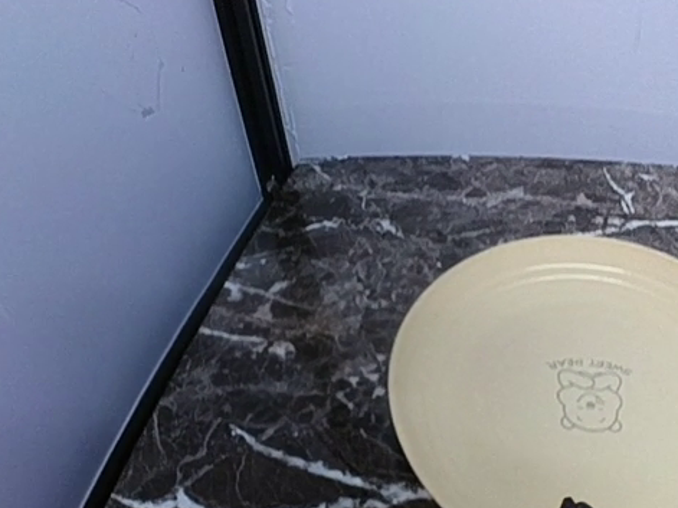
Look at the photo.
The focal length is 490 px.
### Estimate how far from the lens pixel (x=156, y=210) is.
13.8 inches

### How far back from the lens is pixel (x=229, y=180)?
18.0 inches

### Need depth of pixel (x=541, y=304) from the camera.
10.1 inches

### How far apart, point to point, are pixel (x=297, y=261) and pixel (x=359, y=148)?
7.9 inches

### For this image, determine the depth of pixel (x=308, y=393).
9.7 inches

